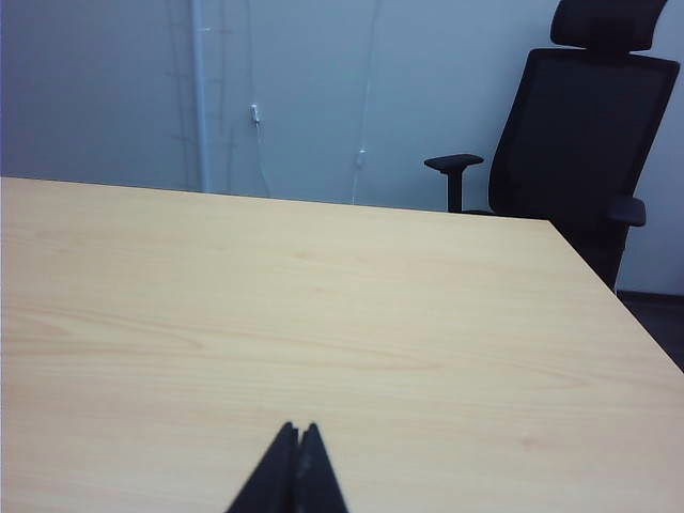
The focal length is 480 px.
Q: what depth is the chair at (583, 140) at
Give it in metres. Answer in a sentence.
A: From the lens, the chair at (583, 140) is about 1.43m away.
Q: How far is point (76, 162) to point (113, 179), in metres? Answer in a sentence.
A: In the real scene, point (76, 162) and point (113, 179) are separated by 0.15m, point to point.
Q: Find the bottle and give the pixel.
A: I can't tell, because I don't see any bottle.
